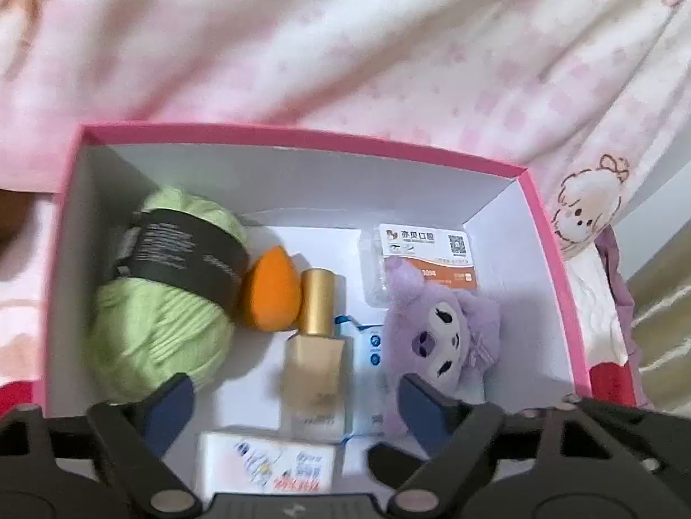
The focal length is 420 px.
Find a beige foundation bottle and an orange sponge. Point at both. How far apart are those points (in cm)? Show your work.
Beige foundation bottle: at (314, 405), depth: about 23.1 cm
Orange sponge: at (270, 292), depth: about 24.8 cm
Offset in the image plane: about 6.9 cm
Depth offset = 24.8 - 23.1 = 1.7 cm
Total distance = sqrt(offset in the image plane^2 + depth offset^2) = sqrt(6.9^2 + 1.7^2) = 7.1 cm
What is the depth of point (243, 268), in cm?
23.5
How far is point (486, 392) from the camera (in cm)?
28.9
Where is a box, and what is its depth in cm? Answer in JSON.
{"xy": [307, 189], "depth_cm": 25.9}
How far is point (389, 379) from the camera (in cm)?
24.8
